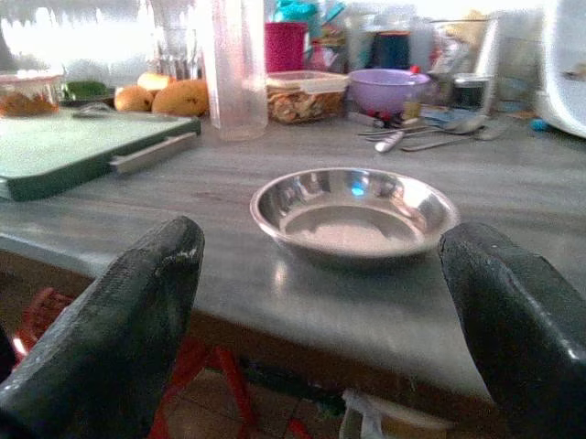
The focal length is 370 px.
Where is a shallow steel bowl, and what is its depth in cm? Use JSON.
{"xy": [346, 215], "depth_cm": 27.2}
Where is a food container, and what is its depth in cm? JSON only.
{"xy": [302, 95], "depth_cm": 55.2}
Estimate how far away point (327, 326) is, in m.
0.184
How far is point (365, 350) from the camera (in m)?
0.174
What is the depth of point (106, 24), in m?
0.969
